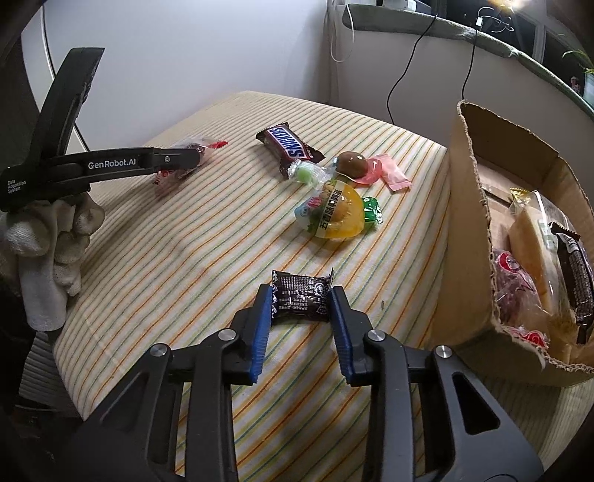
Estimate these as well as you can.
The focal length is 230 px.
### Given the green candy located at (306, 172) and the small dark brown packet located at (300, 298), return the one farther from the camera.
The farther one is the green candy.

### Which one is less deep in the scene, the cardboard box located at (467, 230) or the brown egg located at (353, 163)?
Should be the cardboard box.

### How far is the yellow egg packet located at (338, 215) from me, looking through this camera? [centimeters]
The camera is 14.2 centimeters from the yellow egg packet located at (338, 215).

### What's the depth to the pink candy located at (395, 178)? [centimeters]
Roughly 18.0 centimeters.

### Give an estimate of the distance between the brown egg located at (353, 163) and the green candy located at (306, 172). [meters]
0.041 meters

